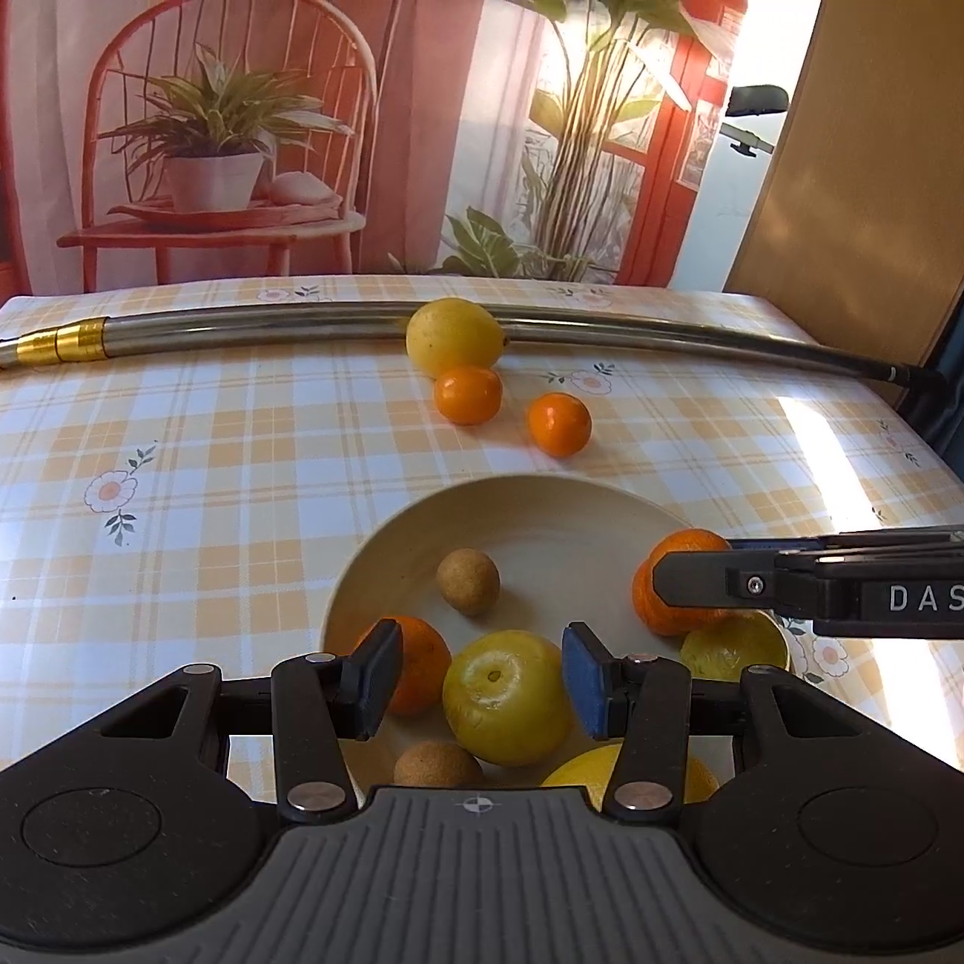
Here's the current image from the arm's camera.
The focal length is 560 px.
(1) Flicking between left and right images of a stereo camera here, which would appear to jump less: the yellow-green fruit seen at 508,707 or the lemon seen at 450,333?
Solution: the lemon
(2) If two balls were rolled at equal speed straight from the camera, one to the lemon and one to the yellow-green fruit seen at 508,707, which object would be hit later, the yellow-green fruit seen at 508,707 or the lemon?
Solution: the lemon
